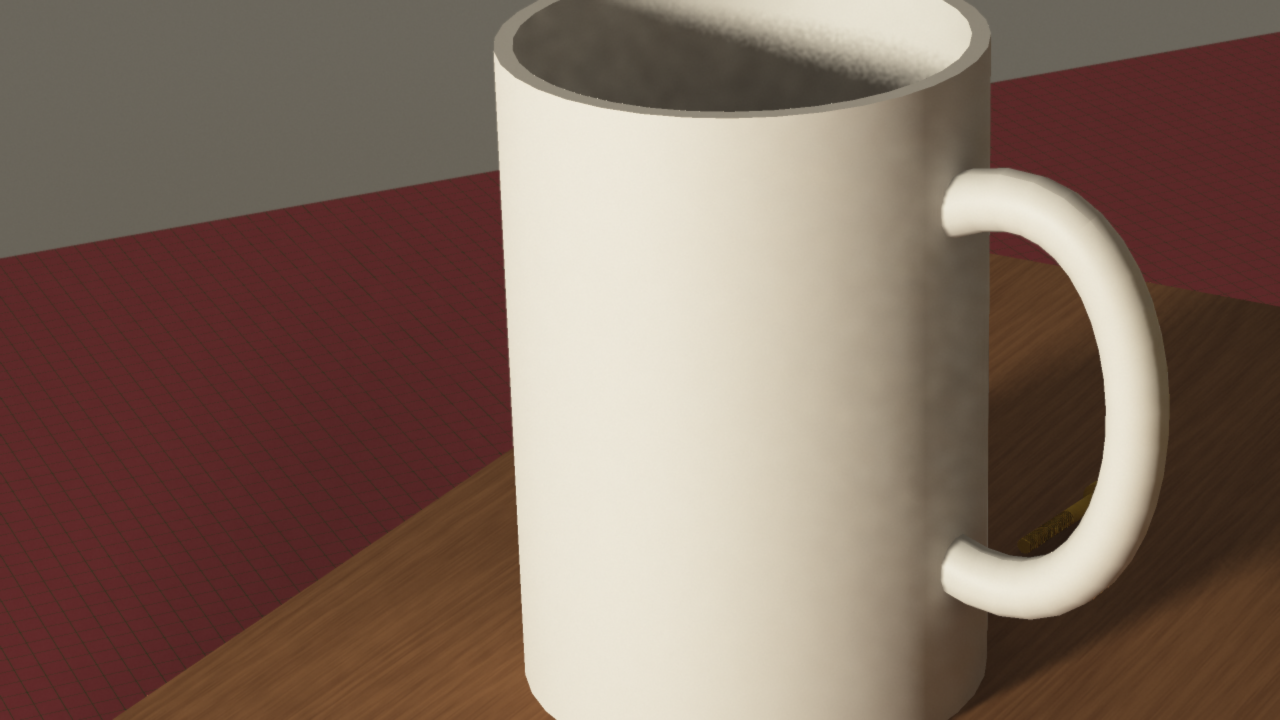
Find the depth of the mug located at <781, 358>.
1. 0.554 m 2. 0.271 m 3. 0.132 m 4. 0.065 m
1

What's the straight distance from the mug located at <781, 358> over to the surface at <918, 176>?
1. 0.021 m 2. 0.035 m
2

In terms of depth, which comes first from the camera: the surface at <509, 593> or the surface at <918, 176>?
1. the surface at <509, 593> 2. the surface at <918, 176>
2

What is the distance between the camera and the surface at <1063, 297>?
1. 1.126 m 2. 0.763 m
2

Is it the case that the surface at <297, 366> lies farther from the camera than the surface at <559, 262>?
1. Yes 2. No
1

Is the surface at <974, 237> less than 1 m out from the lens?
1. No 2. Yes
2

What's the distance between the surface at <297, 366> and the surface at <1063, 297>?
1. 0.878 m 2. 1.914 m 3. 4.172 m 4. 0.403 m
3

